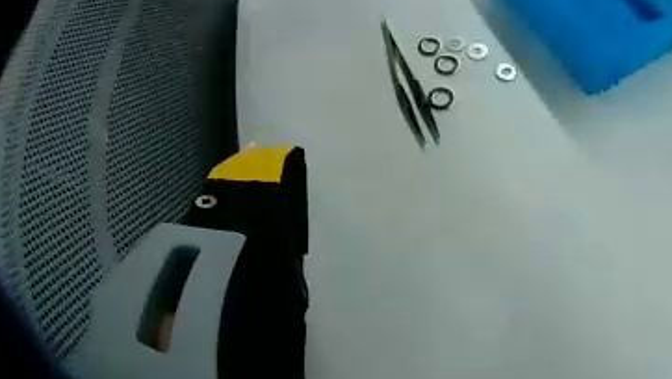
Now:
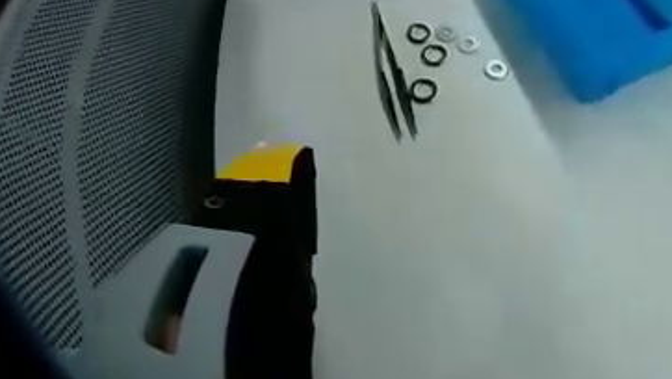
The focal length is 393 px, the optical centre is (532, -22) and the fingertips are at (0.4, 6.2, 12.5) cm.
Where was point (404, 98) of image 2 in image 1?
[423, 107]
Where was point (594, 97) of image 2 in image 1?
[600, 89]
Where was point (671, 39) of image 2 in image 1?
[665, 29]
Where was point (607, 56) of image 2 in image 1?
[608, 50]
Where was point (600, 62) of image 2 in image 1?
[602, 56]
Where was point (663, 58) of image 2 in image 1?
[660, 47]
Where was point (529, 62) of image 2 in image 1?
[536, 62]
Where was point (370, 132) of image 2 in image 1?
[394, 143]
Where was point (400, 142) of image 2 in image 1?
[424, 148]
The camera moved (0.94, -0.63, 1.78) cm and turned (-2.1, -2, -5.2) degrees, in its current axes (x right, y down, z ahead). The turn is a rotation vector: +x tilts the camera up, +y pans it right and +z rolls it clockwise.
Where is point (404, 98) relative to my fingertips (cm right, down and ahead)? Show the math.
Match in image 1: (423, 107)
Lens distortion: too large to triangulate
Depth by eye ≈ 23.3 cm
Right of the camera ≈ -8.2 cm
Down from the camera ≈ 7.7 cm
From the fingertips = (right, down, depth) - fingertips = (-8.2, 7.7, 23.3) - (0.4, 6.2, 12.5) = (-8.6, 1.5, 10.8) cm
Would closing now pinch that exact spot? no
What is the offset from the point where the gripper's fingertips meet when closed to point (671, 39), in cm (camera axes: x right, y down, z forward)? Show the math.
Match in image 1: (665, 29)
Lens distortion: too large to triangulate
Depth by eye ≈ 23.3 cm
Right of the camera ≈ 8.6 cm
Down from the camera ≈ 3.9 cm
From the fingertips = (right, down, depth) - fingertips = (8.6, 3.9, 23.3) - (0.4, 6.2, 12.5) = (8.2, -2.3, 10.8) cm
Would closing now pinch that exact spot? no
